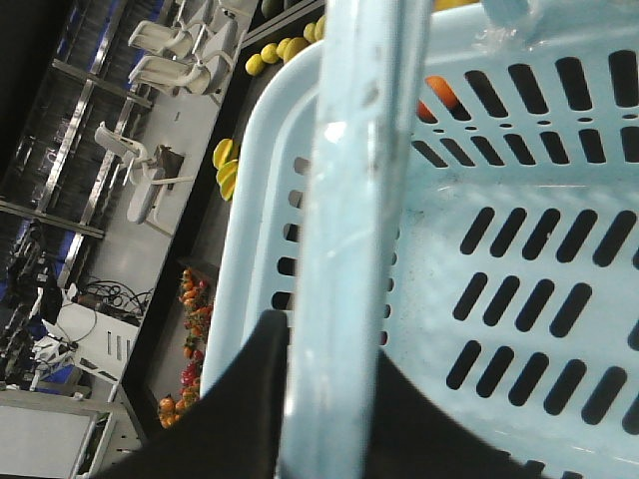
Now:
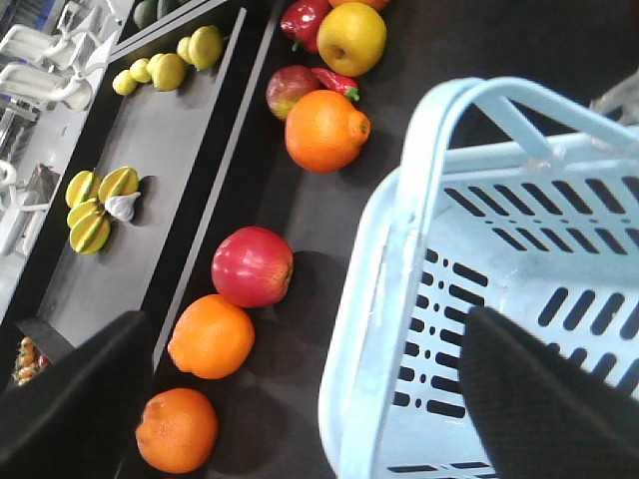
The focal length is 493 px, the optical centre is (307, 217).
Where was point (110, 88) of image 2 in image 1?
[243, 70]
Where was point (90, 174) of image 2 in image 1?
[230, 141]
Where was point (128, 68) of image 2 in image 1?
[258, 52]
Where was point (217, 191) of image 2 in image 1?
hidden
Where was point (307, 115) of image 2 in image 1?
hidden
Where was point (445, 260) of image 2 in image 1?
hidden
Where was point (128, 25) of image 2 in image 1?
[256, 16]
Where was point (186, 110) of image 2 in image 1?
hidden
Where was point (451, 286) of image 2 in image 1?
hidden
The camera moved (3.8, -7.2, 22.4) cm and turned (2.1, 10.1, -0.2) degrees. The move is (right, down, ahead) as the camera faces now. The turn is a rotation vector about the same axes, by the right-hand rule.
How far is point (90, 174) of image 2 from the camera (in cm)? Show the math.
Same point in image 1: (230, 141)
Lens distortion: small
Corrected for the turn = (230, 141) rotated by (-2.1, -10.1, 0.2) degrees = (138, 156)
Disparity in x = 138 - 90 = 48 px
Pixels from centre = 138 - 307 = -169 px
Depth = (focal length · move right - pixels from centre · move ahead) / disparity = (493 · 3.8 - (-169) · 22.4) / 48 = (1873.4 - (-3785.6)) / 48 = 5659 / 48 = 117.9 cm
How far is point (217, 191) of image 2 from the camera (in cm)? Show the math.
Same point in image 1: hidden, so can't triangulate
Depth by eye ≈ 66.2 cm
